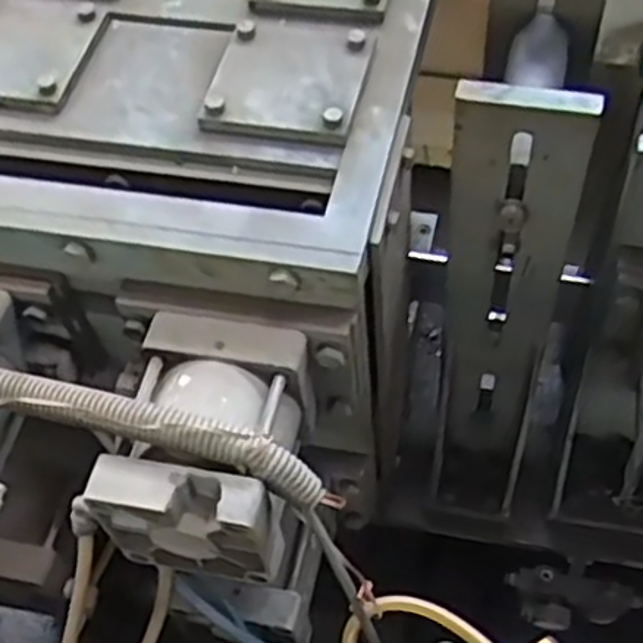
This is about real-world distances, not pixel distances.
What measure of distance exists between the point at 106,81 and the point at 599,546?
0.75m

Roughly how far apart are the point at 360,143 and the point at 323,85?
0.07 m

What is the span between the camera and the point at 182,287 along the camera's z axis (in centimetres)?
76.2

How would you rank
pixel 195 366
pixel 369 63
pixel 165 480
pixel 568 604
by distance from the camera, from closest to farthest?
pixel 165 480 → pixel 195 366 → pixel 369 63 → pixel 568 604

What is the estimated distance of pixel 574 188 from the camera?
0.74 metres

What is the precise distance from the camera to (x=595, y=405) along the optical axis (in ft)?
3.35

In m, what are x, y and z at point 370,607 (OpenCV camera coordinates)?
(0.040, 0.236, 0.698)

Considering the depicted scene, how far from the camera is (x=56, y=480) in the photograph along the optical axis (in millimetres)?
947

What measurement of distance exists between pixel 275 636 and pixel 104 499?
26.3 centimetres

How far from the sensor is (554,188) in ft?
2.45

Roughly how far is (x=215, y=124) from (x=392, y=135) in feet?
0.51

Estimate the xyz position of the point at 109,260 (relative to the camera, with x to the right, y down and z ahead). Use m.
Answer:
(-0.178, -0.049, 0.756)

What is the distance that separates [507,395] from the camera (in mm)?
1007

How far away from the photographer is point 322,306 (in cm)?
73.5

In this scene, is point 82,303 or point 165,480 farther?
point 82,303

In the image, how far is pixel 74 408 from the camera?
66.9cm

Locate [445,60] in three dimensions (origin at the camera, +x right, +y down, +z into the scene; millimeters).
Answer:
(221, -455, 1588)

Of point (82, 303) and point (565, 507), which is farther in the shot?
point (565, 507)

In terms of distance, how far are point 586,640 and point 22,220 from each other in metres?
1.09

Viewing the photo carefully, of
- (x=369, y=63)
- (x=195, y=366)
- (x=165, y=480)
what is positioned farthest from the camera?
(x=369, y=63)

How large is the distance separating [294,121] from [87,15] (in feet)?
0.76

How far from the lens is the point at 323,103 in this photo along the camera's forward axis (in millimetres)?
785
